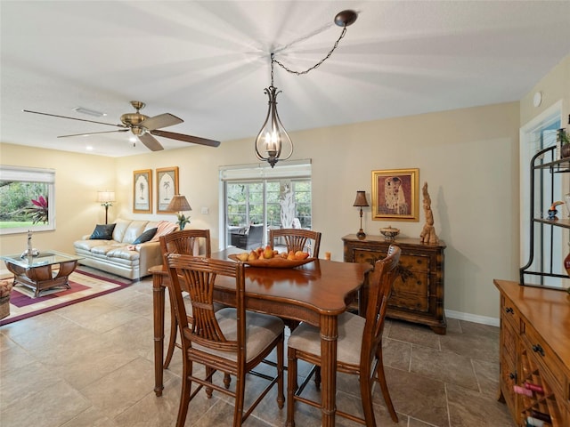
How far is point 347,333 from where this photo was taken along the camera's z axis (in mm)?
1604

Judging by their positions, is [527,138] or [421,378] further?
[527,138]

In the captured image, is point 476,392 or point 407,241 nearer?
point 476,392

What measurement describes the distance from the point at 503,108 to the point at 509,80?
64 centimetres

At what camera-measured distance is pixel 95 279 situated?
465cm

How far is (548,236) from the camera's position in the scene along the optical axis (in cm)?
257

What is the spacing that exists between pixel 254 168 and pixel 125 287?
288 centimetres

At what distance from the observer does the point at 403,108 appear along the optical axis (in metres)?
3.14

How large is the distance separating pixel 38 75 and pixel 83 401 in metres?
2.69

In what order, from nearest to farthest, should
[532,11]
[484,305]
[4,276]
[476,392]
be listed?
[532,11]
[476,392]
[484,305]
[4,276]

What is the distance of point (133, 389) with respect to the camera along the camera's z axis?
78.2 inches

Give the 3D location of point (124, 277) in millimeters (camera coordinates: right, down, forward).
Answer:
(-2839, 1125, 4645)

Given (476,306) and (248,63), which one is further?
(476,306)

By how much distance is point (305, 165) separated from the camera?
4137 mm

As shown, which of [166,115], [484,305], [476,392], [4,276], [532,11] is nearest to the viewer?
[532,11]

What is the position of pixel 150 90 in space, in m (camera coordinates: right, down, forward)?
(-1.35, -1.23, 2.62)

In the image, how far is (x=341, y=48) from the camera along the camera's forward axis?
75.5 inches

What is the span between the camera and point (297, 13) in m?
1.57

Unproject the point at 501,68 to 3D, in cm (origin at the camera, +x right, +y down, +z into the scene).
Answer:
(180, -121, 218)

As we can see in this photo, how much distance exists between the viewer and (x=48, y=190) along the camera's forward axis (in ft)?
18.3

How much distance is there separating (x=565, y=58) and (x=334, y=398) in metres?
2.91

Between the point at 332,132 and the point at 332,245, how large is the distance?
1672 mm

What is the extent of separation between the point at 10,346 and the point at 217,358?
2518 millimetres
